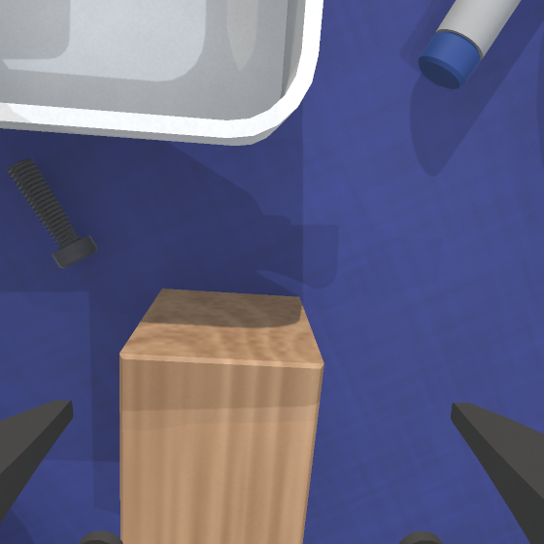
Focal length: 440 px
Give the depth of the bolt seen at x=51, y=214 relative to the camera. (Unit: metres) Return JSON.
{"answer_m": 0.129}

Give the depth of the block seen at x=218, y=420 relative to the camera. (Unit: metres) Return JSON.
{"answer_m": 0.101}

Give the depth of the spot at pixel x=434, y=16 relative to the camera. (Unit: metres) Return JSON.
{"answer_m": 0.129}

Give the depth of the spot at pixel x=78, y=168 relative to the camera. (Unit: metres) Return JSON.
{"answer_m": 0.134}

Give the depth of the spot at pixel x=469, y=331 relative to the camera. (Unit: metres) Return JSON.
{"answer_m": 0.155}

Give the depth of the spot at pixel x=360, y=43 relative to the camera. (Unit: metres) Return JSON.
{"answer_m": 0.130}

Estimate how far from the lens the spot at pixel x=507, y=10 is. (Unit: metres) Return JSON.
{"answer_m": 0.117}

Compute the norm of the vector from the block seen at x=218, y=420 to the spot at pixel x=469, y=331. (Unit: metres) Return JSON.
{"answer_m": 0.100}

